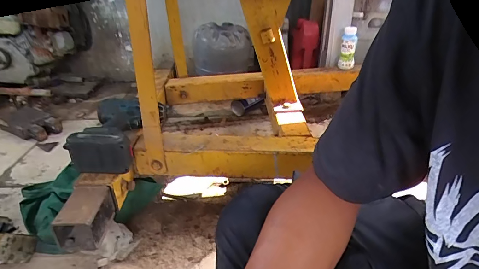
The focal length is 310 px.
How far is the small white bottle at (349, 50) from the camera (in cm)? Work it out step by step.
Opposite edges: (351, 26), (345, 70)
Actual span: about 15.2 cm
Span in pixels = sqrt((351 - 345)^2 + (70 - 26)^2) = 44 px
Distance = focal length * actual span / span in pixels = 310 * 15.2 / 44 = 107.1 cm
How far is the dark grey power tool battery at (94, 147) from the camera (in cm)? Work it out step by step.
Opposite edges: (63, 147), (130, 147)
Actual span: about 13.2 cm
Span in pixels = 130 - 63 = 67 px
Distance = focal length * actual span / span in pixels = 310 * 13.2 / 67 = 61.1 cm
